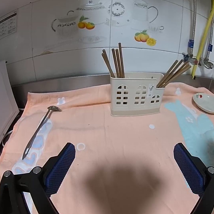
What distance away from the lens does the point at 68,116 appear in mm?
428

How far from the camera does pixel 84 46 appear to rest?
43.4 centimetres

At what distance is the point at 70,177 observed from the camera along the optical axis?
240 mm

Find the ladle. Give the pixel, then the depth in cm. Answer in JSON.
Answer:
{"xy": [35, 133], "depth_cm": 33.8}

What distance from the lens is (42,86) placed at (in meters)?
0.47

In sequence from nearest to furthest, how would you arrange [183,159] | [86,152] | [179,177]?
[183,159] → [179,177] → [86,152]

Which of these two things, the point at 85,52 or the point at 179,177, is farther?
the point at 85,52

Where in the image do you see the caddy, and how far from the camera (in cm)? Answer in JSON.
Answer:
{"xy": [136, 95], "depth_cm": 39.4}

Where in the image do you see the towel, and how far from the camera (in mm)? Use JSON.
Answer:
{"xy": [123, 132], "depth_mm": 365}

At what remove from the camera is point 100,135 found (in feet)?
1.16

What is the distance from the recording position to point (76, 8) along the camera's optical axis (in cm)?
34.3

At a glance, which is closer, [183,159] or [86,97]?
[183,159]

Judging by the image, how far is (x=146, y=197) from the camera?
193 mm

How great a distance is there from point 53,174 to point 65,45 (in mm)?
468

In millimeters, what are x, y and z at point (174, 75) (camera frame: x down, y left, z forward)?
(-107, -218, 351)

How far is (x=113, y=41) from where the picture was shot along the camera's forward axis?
434mm

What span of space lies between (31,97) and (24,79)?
0.09 metres

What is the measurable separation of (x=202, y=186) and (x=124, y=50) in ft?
1.63

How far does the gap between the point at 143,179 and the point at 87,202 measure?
133 millimetres

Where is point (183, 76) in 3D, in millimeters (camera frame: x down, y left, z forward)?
(-158, -382, 518)
